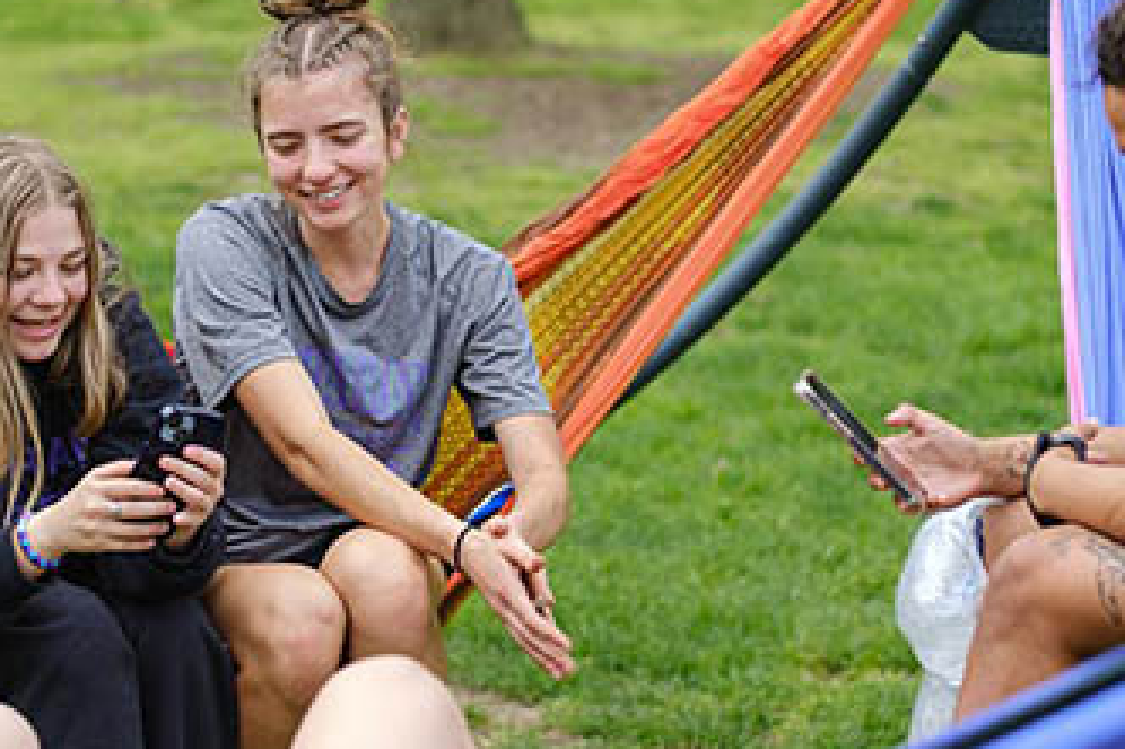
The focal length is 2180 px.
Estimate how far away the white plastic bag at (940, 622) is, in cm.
257.8
